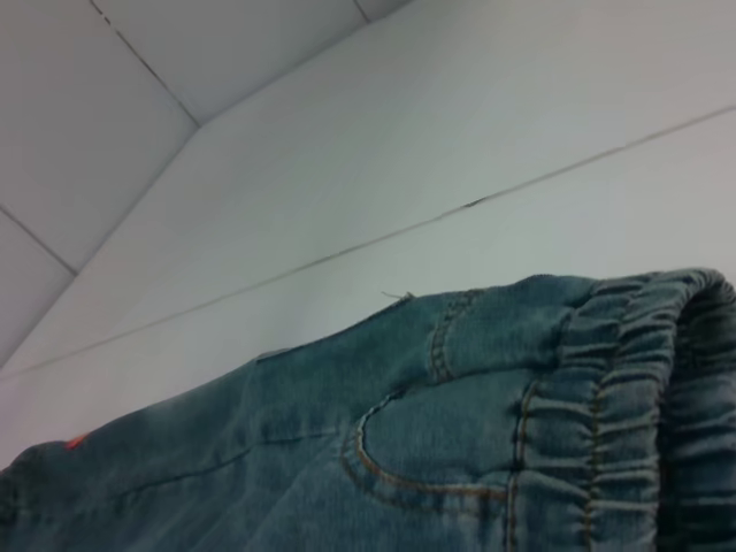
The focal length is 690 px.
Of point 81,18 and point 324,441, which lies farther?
point 81,18

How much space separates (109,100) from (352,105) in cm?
49.1

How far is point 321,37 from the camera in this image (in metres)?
1.045

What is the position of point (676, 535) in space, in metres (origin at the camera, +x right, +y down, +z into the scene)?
(0.090, 0.076, 0.209)

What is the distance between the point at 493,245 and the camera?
15.88 inches

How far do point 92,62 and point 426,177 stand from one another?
759 millimetres

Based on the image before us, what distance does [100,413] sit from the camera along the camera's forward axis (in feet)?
1.901

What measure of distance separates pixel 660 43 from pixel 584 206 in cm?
15.8

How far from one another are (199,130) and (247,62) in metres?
0.176

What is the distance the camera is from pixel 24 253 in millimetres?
936

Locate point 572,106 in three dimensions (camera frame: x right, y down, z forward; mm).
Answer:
(132, -115, 469)

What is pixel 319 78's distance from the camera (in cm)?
97.4

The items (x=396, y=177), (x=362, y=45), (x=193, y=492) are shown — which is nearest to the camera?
(x=193, y=492)

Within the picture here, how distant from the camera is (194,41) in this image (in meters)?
1.099

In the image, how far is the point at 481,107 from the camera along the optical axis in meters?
0.560

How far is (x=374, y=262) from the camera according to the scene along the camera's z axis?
0.479m

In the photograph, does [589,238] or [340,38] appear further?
[340,38]

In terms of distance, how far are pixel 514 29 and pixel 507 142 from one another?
0.210m

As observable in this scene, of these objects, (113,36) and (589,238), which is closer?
(589,238)

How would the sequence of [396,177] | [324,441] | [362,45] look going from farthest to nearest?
1. [362,45]
2. [396,177]
3. [324,441]

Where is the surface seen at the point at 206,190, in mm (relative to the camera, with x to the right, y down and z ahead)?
(-219, -114, 909)

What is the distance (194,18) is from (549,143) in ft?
2.596

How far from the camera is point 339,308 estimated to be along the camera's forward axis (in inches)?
18.15
